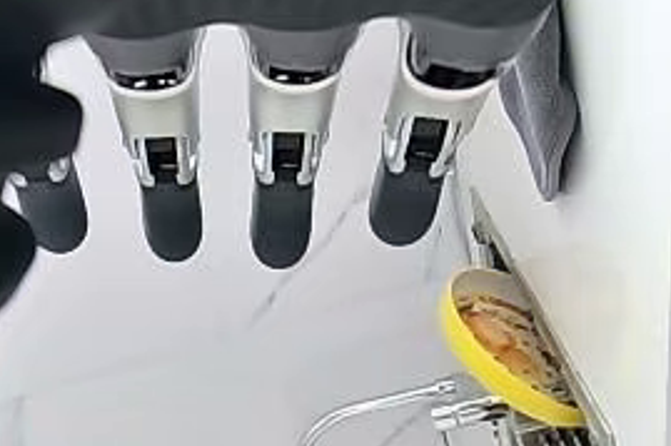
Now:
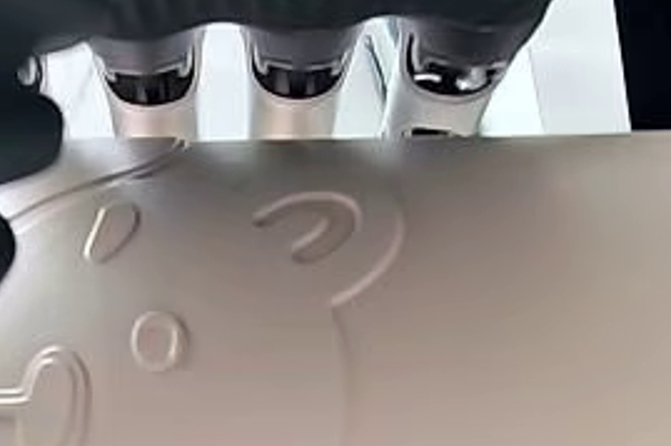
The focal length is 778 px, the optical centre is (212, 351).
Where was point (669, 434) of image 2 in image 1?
out of view
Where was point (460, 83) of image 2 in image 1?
on the gripper
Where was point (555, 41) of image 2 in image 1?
out of view
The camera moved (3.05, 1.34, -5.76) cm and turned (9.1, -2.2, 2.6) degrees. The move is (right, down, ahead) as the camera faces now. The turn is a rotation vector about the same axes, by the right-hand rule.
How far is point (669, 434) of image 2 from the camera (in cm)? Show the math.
Match in image 1: out of view, so can't triangulate
Estimated depth: about 7.6 cm
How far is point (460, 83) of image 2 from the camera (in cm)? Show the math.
Match in image 1: it moves with the camera, so can't triangulate
Estimated depth: about 11.0 cm
